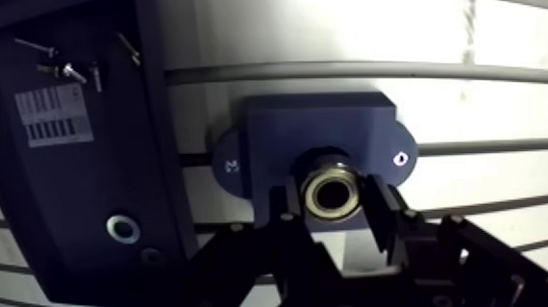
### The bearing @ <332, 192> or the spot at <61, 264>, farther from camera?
the spot at <61, 264>

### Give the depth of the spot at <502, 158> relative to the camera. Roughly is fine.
9 inches

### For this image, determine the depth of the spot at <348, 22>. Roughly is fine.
7 inches

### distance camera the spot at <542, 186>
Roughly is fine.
9 inches

